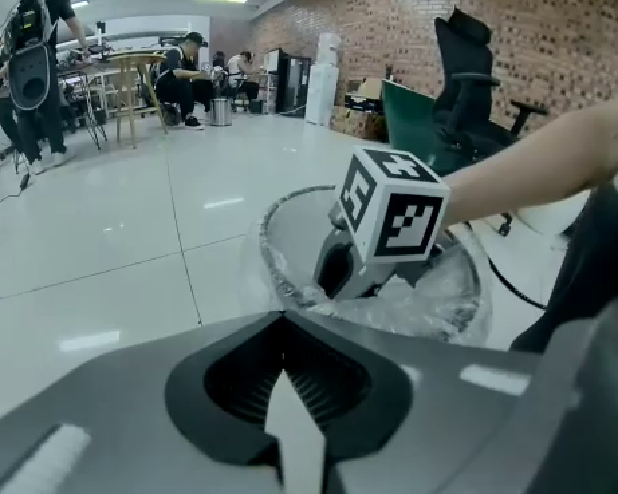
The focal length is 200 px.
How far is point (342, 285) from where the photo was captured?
0.232 metres

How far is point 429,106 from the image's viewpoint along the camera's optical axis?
4.102ft

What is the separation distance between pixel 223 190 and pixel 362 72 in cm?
269.1

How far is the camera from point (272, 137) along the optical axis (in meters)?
1.645

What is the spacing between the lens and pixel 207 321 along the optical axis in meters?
0.369

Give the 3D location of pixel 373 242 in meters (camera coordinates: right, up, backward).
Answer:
(0.048, 0.002, -0.151)

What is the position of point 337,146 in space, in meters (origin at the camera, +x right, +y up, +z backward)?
(0.266, 0.885, -1.659)

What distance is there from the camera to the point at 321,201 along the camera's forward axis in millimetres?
278

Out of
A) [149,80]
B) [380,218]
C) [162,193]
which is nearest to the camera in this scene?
[380,218]

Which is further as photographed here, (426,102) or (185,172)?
(426,102)

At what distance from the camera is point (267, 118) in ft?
8.822

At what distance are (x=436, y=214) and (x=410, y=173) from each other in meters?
0.039

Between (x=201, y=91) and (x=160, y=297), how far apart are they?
8.541ft

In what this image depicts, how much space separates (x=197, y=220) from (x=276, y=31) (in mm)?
4993

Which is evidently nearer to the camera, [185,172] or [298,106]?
[185,172]

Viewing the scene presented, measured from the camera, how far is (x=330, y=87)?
7.530 feet

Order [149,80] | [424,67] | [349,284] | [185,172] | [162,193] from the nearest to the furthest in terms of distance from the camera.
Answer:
[349,284]
[162,193]
[185,172]
[149,80]
[424,67]

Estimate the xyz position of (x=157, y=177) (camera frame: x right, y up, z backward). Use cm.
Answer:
(-74.2, 32.7, -79.1)

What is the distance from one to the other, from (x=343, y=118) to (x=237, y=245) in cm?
234.6

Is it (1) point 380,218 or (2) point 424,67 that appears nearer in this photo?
(1) point 380,218

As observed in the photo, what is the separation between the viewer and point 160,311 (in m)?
0.355

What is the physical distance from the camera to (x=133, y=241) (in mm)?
472

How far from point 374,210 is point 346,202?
0.049 metres
